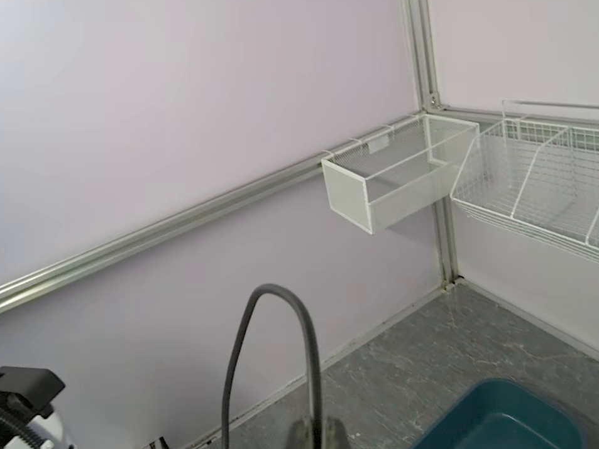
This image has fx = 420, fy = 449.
> Answer this for the image: point <177, 193> closer to the camera than point <2, 48>? Answer yes or no.
No.
> At what distance from the camera does point <163, 316> appear, in mm? Leave out the unit.
768
> Estimate depth: point <457, 49>. (Unit: mm) Leave out the unit.
779
> What is the direct line distance between point <457, 49> and point <2, 48>, in mm? Leave out the unit.
733
